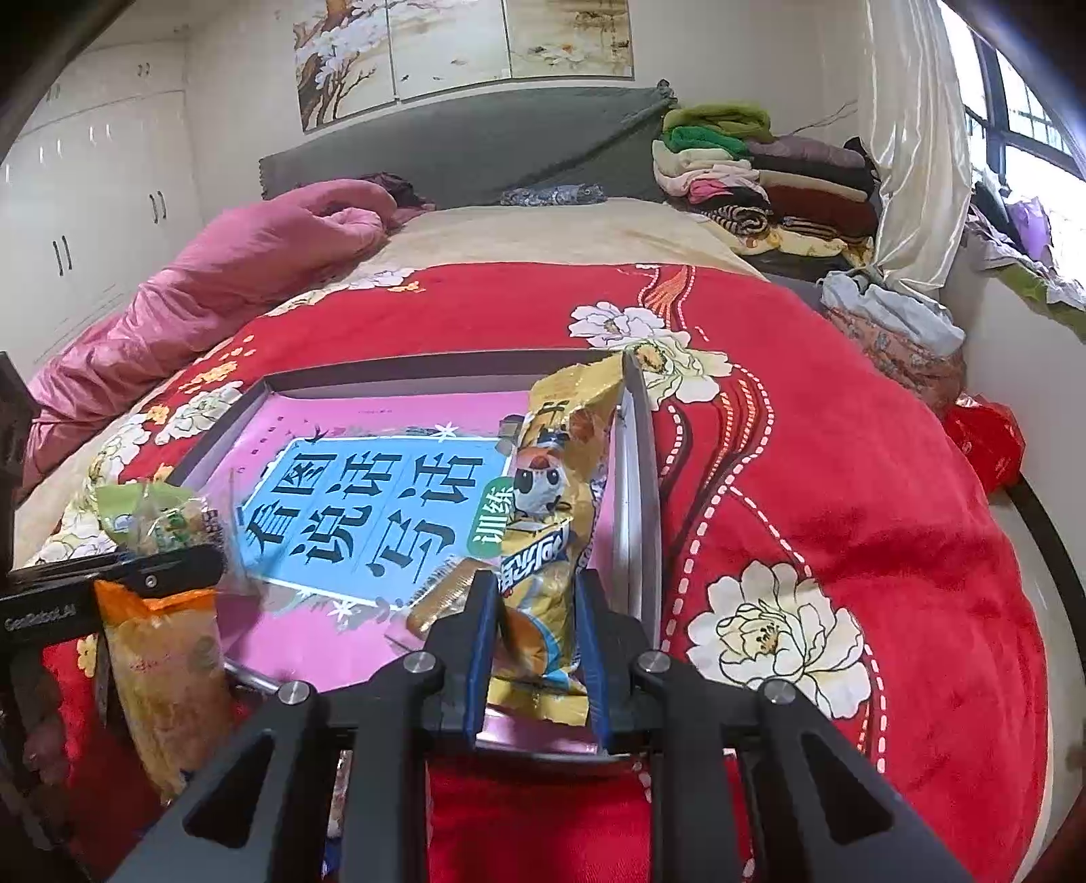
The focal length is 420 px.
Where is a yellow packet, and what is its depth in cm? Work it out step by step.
Location: (560, 476)
Edge pixels: (505, 529), (590, 538)
Size in the image = sqrt((590 - 505)^2 + (538 - 529)^2) = 85 px
Actual size ≈ 2.5 cm
Distance from the camera = focal length * actual size / size in the image = 420 * 2.5 / 85 = 12.4 cm
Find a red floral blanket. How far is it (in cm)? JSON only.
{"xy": [839, 556], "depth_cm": 16.3}
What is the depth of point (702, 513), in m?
0.180
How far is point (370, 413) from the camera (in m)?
0.277
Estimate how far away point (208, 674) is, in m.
0.096
